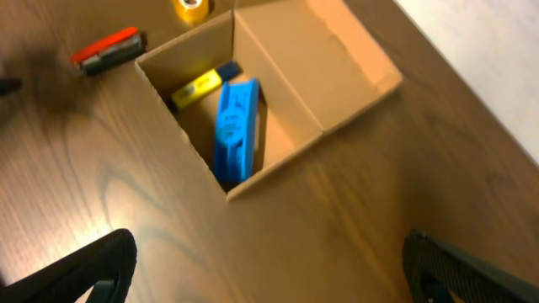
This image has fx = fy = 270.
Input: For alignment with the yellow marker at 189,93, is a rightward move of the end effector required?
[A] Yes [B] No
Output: B
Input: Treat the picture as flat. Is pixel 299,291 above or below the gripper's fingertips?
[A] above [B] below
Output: B
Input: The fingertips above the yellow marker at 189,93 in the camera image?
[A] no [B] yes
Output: A
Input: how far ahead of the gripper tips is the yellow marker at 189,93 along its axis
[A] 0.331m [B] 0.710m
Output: A
